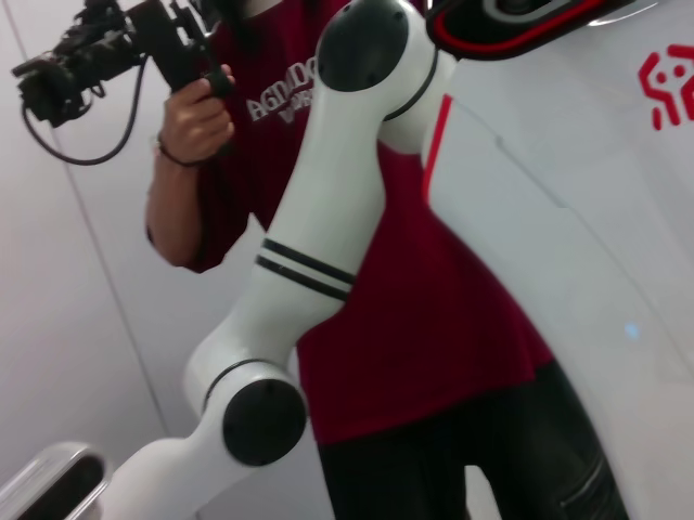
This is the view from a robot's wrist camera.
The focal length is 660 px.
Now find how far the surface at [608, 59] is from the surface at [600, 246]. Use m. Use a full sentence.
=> The distance from the surface at [600, 246] to the surface at [608, 59] is 0.088 m.
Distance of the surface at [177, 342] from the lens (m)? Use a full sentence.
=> The distance between the lens and the surface at [177, 342] is 1.334 m.
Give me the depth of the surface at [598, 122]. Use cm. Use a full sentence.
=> The surface at [598, 122] appears at a camera distance of 27.7 cm.
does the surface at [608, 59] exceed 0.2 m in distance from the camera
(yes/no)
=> Yes.
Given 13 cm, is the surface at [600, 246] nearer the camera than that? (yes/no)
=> No.
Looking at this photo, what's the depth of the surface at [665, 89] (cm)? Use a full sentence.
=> The distance from the camera to the surface at [665, 89] is 24.8 cm.
